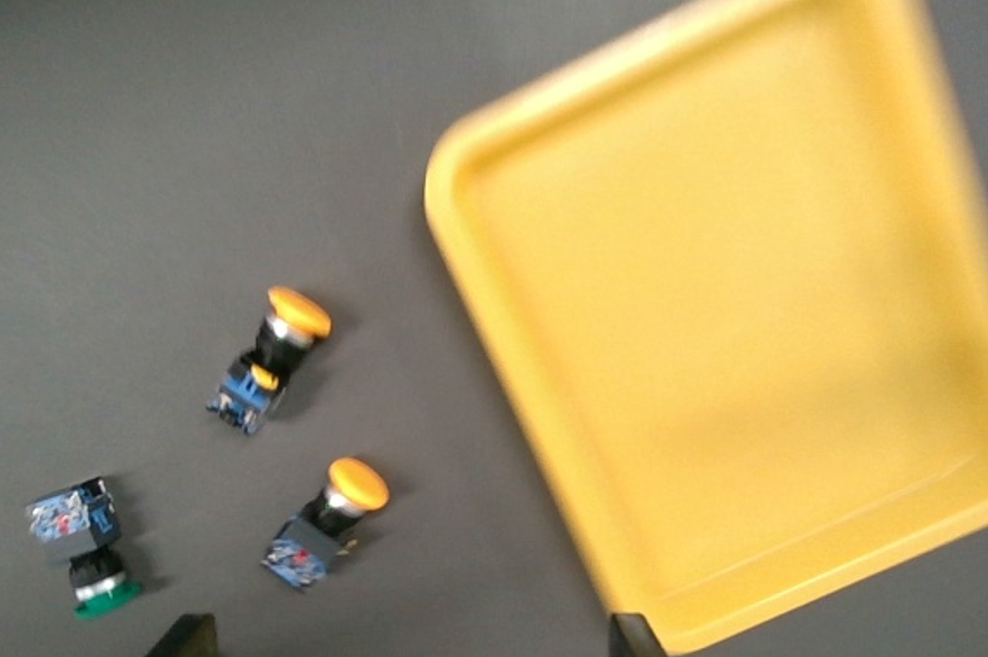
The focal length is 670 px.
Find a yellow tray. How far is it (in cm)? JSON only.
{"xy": [750, 315], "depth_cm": 39.5}
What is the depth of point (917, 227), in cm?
37.9
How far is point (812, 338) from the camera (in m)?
0.398
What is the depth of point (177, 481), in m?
0.415
